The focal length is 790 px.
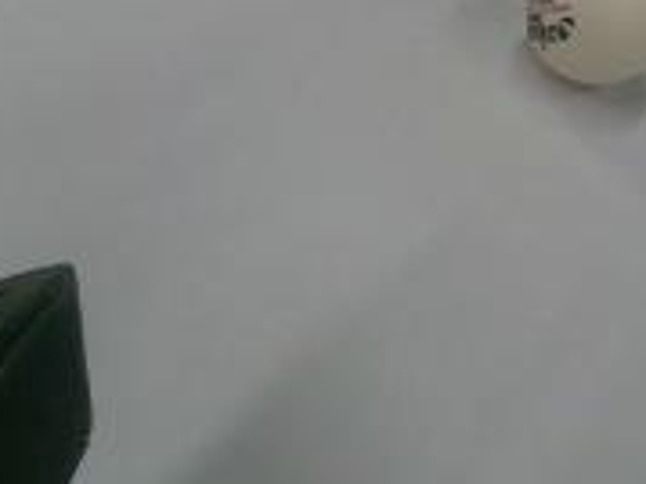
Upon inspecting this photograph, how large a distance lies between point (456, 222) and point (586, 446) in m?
0.057

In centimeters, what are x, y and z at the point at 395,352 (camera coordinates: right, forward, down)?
(1.5, 16.0, 2.3)

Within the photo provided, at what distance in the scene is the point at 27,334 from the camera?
73 mm

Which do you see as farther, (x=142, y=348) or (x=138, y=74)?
(x=138, y=74)

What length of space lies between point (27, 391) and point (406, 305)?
0.104m

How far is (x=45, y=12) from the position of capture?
0.200 metres

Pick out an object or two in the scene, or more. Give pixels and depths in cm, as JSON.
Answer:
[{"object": "ball", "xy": [604, 1], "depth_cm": 19.0}]

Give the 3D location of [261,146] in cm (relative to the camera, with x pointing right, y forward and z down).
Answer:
(-1.4, 18.6, -2.2)

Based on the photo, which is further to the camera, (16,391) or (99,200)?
(99,200)

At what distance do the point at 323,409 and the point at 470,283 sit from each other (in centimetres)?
4.6

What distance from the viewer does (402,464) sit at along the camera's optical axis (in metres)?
0.146

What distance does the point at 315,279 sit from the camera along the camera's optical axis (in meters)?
0.167

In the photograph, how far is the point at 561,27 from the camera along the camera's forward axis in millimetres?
194

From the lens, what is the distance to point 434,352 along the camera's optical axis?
161mm

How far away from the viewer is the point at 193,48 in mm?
201

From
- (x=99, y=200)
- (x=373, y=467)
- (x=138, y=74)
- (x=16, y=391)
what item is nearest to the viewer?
(x=16, y=391)

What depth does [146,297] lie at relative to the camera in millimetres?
158

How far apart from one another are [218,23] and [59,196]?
6.8cm
